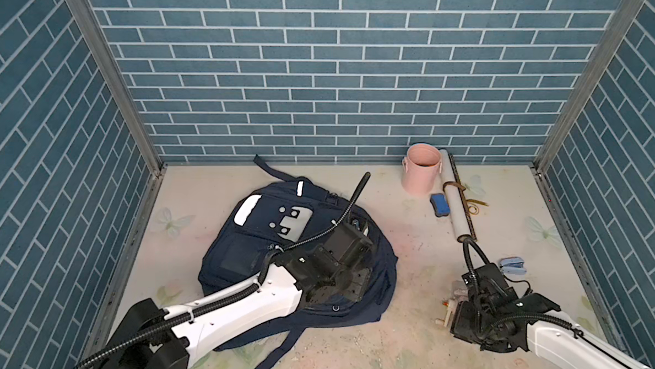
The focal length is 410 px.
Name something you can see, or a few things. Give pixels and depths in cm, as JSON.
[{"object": "rolled white paper scroll", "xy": [463, 232], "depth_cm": 103.7}, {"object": "pink metal bucket cup", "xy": [422, 165], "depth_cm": 109.1}, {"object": "blue whiteboard eraser", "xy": [442, 207], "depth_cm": 112.2}]
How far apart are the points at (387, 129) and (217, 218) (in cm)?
54.1
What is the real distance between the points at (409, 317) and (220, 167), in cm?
72.8
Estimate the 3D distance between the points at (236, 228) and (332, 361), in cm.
40.2
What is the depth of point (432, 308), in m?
0.949
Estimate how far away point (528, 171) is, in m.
1.240
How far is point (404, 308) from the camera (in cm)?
94.7
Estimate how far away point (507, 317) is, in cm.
62.2
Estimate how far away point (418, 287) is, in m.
0.979
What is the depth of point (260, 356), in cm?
87.0
